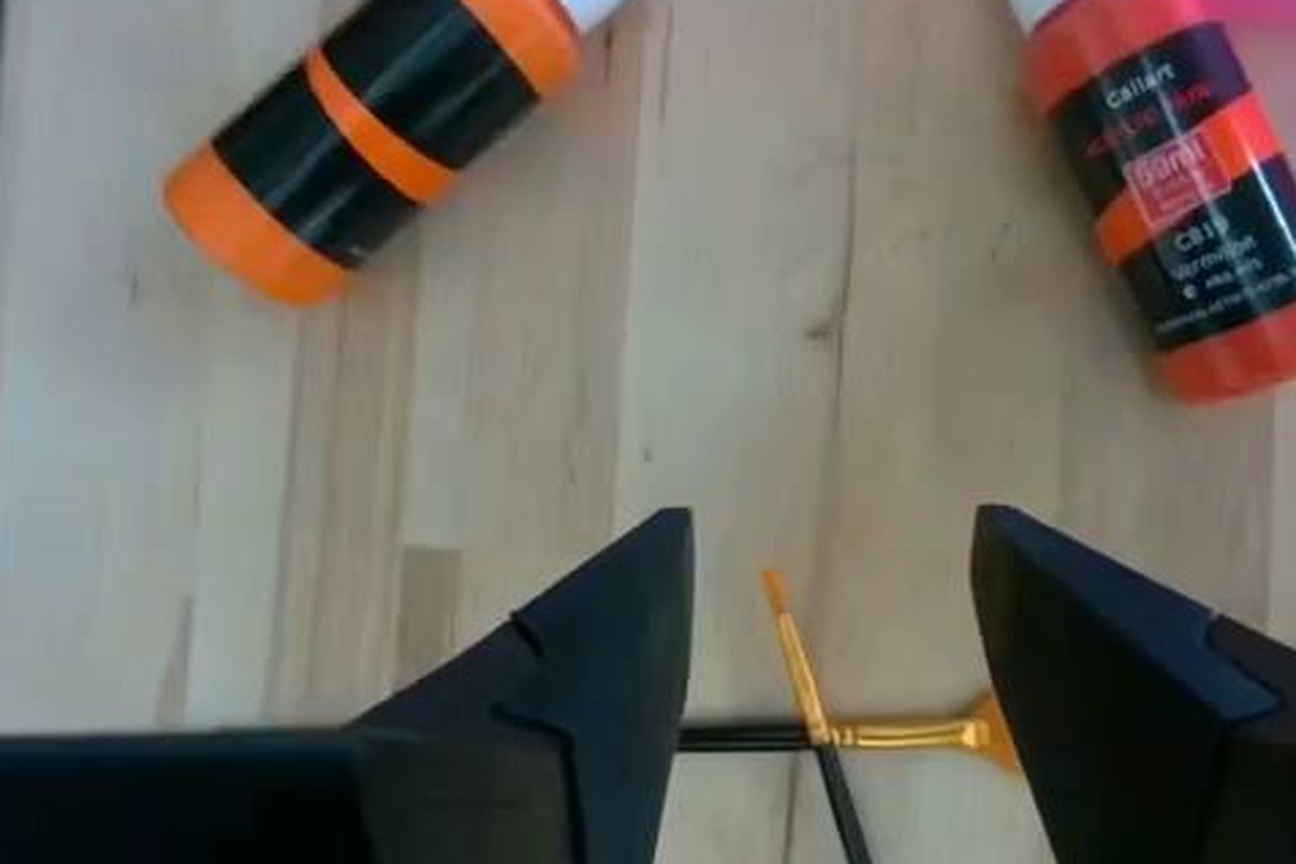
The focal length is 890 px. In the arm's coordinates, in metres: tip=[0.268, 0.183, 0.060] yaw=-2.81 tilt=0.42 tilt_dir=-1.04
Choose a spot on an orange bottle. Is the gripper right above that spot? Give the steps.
Orange bottle: pixel (1204, 229)
Spot straight below the gripper: (853, 512)
Offset right in the picture ≈ 0.061 m
Offset up in the picture ≈ 0.050 m
Picture right, in the arm's axes = (cos(yaw), sin(yaw)) = (cos(-2.81), sin(-2.81)) = (-0.946, -0.326)
Picture up, in the arm's axes = (-sin(yaw), cos(yaw)) = (0.326, -0.946)
Move = offset right * picture right + offset up * picture up = 0.061 * (-0.946, -0.326) + 0.050 * (0.326, -0.946) = (-0.041, -0.067) m
Target = tip + move = (0.268, 0.183) + (-0.041, -0.067) = (0.227, 0.116) m
Length of the move = sqrt((-0.041)^2 + (-0.067)^2) = 0.079 m
Lined up (within 0.02 m)? 0.079 >= 0.02, so no
